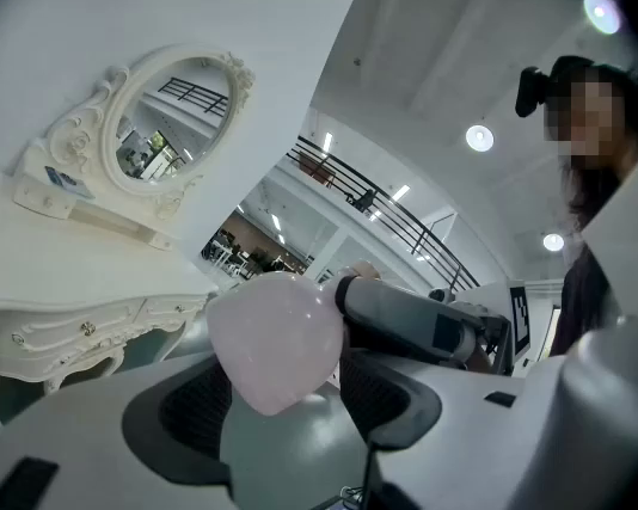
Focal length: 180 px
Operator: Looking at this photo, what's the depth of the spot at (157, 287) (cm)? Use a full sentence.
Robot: From the viewpoint of this photo, the spot at (157, 287) is 42.1 cm away.
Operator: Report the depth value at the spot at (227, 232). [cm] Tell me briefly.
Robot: The depth of the spot at (227, 232) is 621.2 cm.
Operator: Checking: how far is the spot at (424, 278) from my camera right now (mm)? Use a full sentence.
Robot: Relative to the camera, the spot at (424, 278) sits at a depth of 3439 mm.
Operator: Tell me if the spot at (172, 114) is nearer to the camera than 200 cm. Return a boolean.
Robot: false
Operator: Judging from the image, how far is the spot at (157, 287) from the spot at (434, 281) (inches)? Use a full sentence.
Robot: In the real scene, the spot at (157, 287) and the spot at (434, 281) are separated by 167.6 in, point to point.
